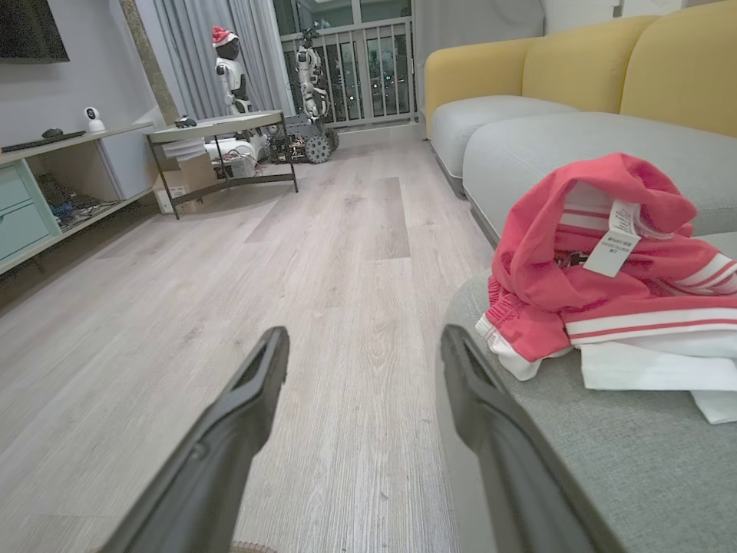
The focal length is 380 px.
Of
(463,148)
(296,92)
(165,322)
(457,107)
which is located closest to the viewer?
(165,322)

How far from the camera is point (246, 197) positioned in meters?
2.478

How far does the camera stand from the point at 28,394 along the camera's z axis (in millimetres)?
962

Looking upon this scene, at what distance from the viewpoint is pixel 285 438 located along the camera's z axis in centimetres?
74.2

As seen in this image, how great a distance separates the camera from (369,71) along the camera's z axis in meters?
3.642

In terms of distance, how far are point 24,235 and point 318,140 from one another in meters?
2.197

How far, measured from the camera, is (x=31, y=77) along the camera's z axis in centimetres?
192.3

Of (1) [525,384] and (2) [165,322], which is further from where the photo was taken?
(2) [165,322]

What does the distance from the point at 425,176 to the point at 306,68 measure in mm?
1552

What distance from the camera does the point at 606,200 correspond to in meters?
0.299

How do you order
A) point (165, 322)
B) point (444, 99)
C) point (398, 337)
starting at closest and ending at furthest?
point (398, 337) < point (165, 322) < point (444, 99)

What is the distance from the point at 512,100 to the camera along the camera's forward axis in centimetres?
209.1

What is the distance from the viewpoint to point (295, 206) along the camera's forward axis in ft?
7.052

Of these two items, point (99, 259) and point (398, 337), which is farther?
point (99, 259)

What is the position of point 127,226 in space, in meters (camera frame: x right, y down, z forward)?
(-1.417, -0.291, 2.222)

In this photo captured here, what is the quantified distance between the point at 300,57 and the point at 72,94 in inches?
65.29

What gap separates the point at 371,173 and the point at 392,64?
5.270ft

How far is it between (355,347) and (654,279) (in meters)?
0.731

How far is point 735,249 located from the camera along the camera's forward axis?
1.471ft

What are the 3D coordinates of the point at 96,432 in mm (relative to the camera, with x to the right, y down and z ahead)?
(-594, 340, 817)

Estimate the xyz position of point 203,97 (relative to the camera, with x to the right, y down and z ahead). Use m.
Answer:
(-1.455, -1.571, 3.329)

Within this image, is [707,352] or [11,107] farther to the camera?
[11,107]

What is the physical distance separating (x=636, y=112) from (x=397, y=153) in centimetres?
185.2
